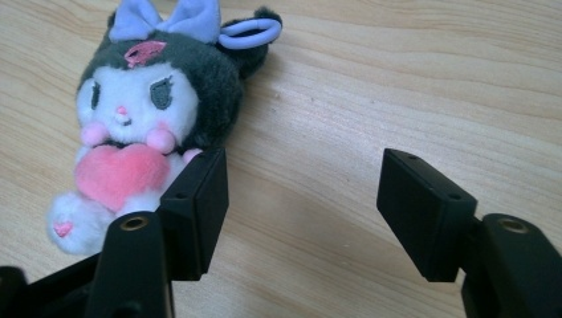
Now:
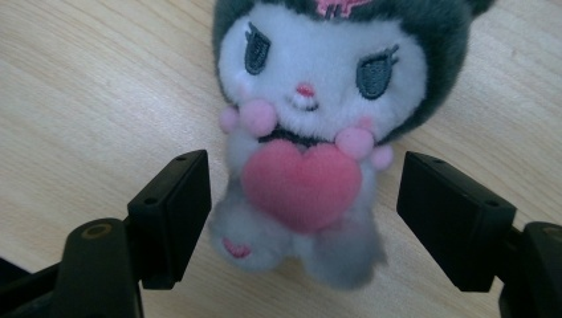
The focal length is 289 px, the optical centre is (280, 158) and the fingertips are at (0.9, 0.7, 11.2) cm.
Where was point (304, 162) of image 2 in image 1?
[115, 153]
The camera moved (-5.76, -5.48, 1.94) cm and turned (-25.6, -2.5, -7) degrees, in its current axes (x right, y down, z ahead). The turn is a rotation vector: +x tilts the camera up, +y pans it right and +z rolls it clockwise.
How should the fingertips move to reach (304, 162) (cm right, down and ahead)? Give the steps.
Match in image 1: (115, 153)
Lens distortion: small
Without the rotation = (115, 153) rotated by (25.6, 2.5, 7) degrees = (121, -7)
Shift in x = 121 - 304 = -183 px
Pixels from centre = 121 - 280 = -159 px
Depth = (focal length * move right - pixels from centre * move ahead) / shift = (289 * (-5.76) - (-159) * 1.94) / (-183) = (-1664.64 - (-308.46)) / (-183) = -1356.18 / (-183) = 7.4 cm
Right of the camera = (x - centre x) * depth / focal length = (304 - 280) * 7.4 / 289 = 0.6 cm
Down from the camera = (y - centre y) * depth / focal length = (162 - 158) * 7.4 / 289 = 0.1 cm
From the fingertips = (right, down, depth) - fingertips = (0.6, 0.1, 7.4) - (0.9, 0.7, 11.2) = (-0.3, -0.6, -3.8) cm
Between the fingers? maybe
